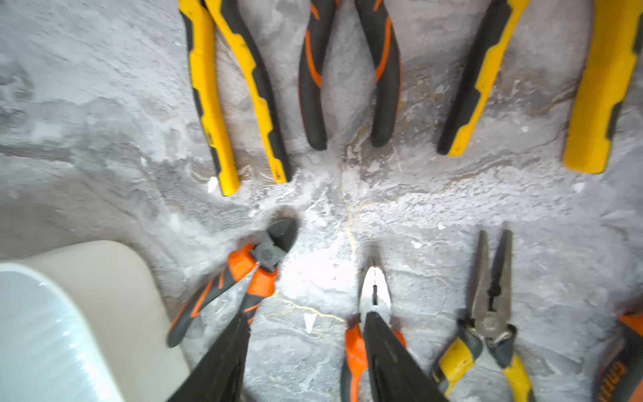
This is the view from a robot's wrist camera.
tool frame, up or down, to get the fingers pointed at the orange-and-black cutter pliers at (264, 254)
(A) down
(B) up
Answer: (A)
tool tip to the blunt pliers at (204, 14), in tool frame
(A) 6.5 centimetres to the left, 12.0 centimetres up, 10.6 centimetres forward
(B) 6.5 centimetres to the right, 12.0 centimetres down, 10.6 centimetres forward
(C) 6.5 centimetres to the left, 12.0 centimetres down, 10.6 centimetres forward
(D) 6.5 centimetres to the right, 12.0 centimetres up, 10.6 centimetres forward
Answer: (A)
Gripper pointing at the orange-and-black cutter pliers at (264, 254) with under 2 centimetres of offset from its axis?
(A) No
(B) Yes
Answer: (A)
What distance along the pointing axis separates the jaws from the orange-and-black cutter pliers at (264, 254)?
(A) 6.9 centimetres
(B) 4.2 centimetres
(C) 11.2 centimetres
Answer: (A)
